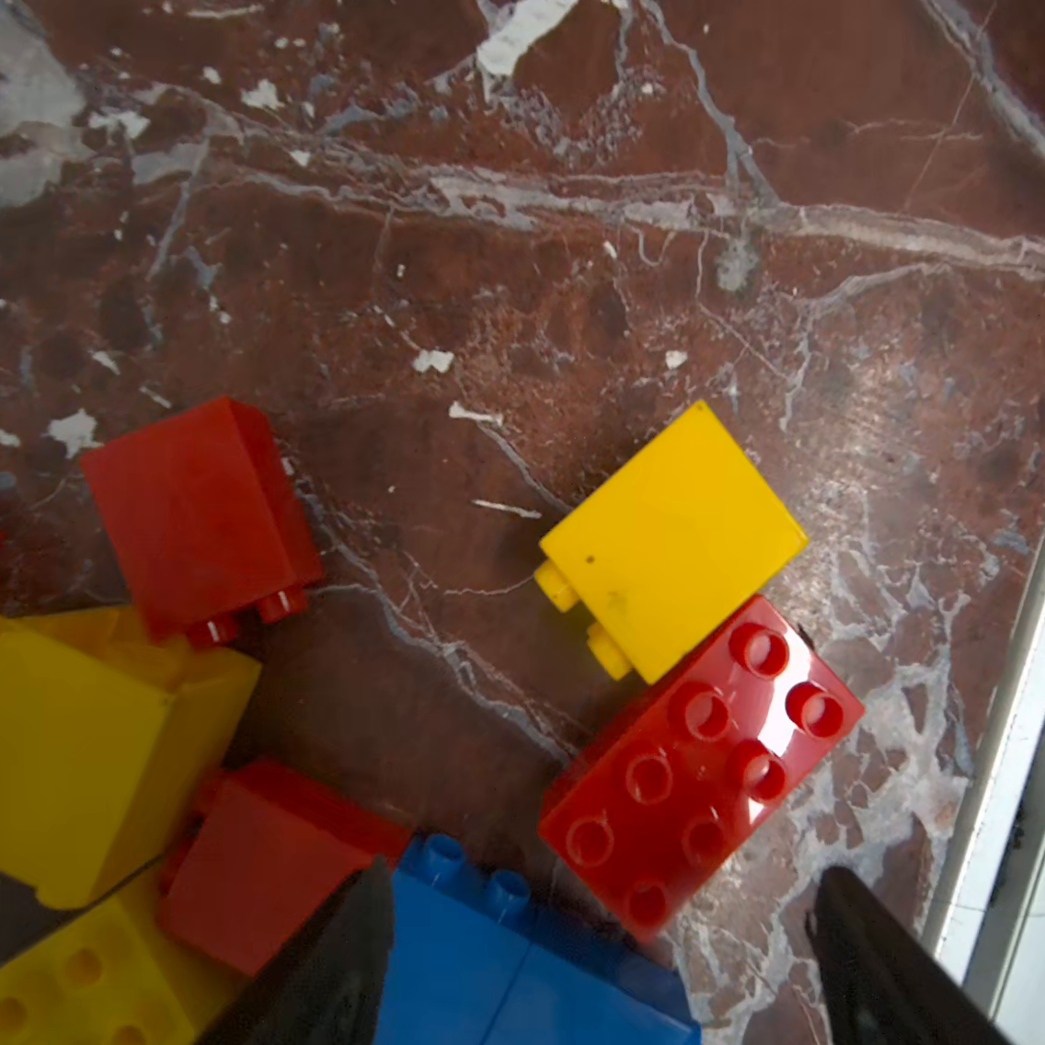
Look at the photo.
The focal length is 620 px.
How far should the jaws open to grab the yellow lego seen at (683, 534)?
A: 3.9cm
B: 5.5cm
A
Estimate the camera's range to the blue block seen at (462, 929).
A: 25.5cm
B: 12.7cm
B
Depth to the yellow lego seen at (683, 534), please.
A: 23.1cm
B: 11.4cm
B
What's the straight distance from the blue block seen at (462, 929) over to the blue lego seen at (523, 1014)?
2.1cm
